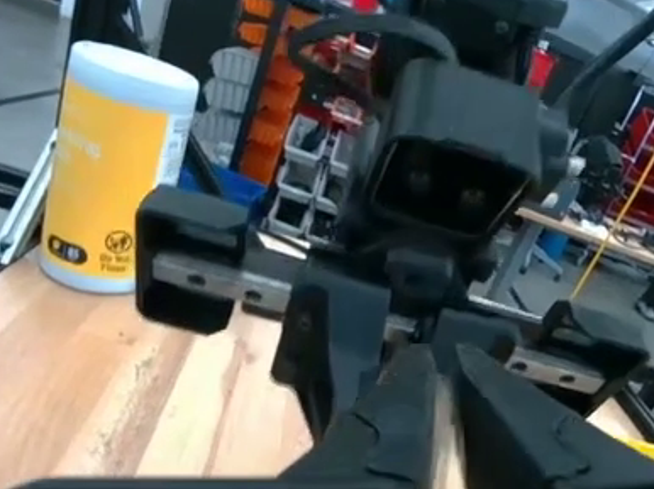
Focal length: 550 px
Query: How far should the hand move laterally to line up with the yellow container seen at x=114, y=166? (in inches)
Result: Best guess: 9.7 in left.
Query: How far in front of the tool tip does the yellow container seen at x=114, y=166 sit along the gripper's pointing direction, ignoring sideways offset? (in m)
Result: Roughly 0.376 m ahead of the tips.
